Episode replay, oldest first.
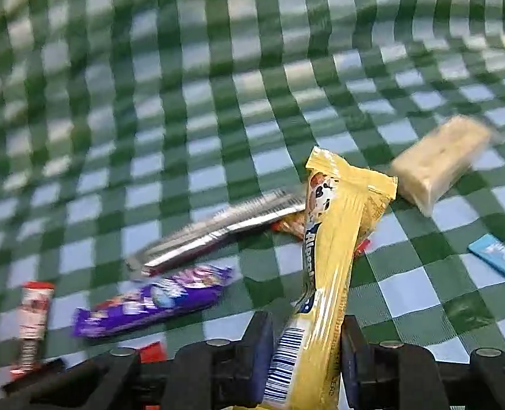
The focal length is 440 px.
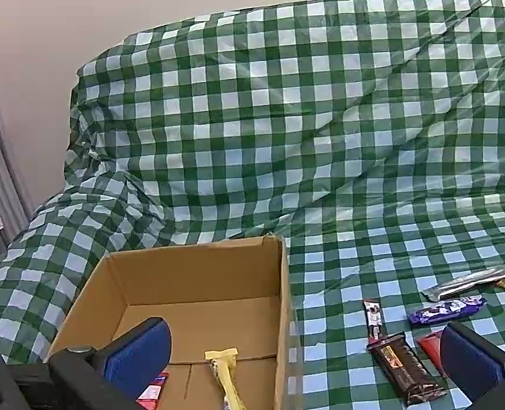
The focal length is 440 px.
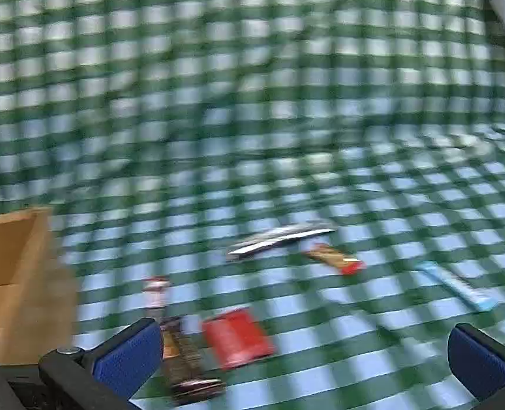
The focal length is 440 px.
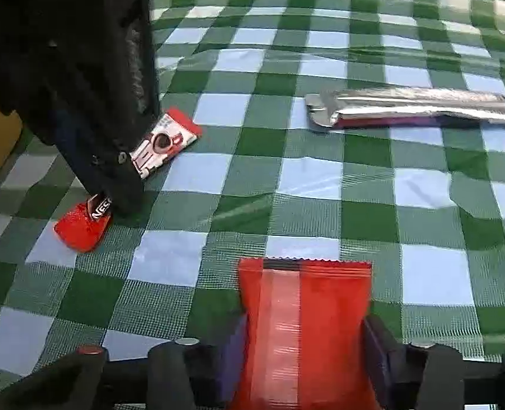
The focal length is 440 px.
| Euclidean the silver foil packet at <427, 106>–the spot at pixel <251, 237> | 14.2 cm |
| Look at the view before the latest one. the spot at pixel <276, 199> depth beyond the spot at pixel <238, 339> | 25.1 cm |
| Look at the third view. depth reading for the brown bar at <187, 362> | 41.6 cm |
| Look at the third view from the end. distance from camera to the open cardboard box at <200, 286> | 66.7 cm |
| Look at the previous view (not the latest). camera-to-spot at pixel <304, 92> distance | 76.3 cm |
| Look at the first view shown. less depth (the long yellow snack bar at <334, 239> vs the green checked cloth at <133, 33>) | The long yellow snack bar |
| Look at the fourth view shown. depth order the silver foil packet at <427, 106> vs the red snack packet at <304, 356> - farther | The silver foil packet |
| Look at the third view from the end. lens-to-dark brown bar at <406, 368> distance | 49.1 cm |
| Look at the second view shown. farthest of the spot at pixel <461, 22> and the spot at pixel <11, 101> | The spot at pixel <11, 101> |
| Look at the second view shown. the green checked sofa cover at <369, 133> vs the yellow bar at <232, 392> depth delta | 35.0 cm |
